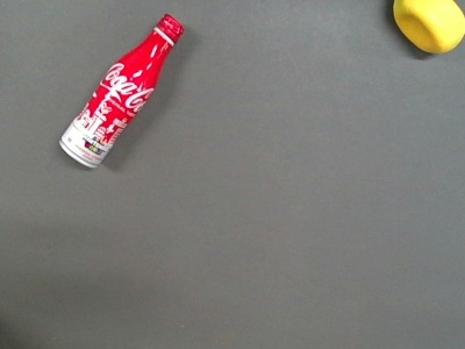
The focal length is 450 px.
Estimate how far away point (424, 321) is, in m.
0.603
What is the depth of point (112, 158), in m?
0.549
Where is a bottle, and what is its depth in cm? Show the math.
Location: (126, 86)
Opposite edges: (75, 158), (174, 19)
Apparent span = √((174 − 75)² + (158 − 19)²) = 171 px
True span ≈ 18.4 cm
Distance = focal length × true span / apparent span = 450 × 18.4 / 171 = 48.4 cm
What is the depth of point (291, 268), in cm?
58.4
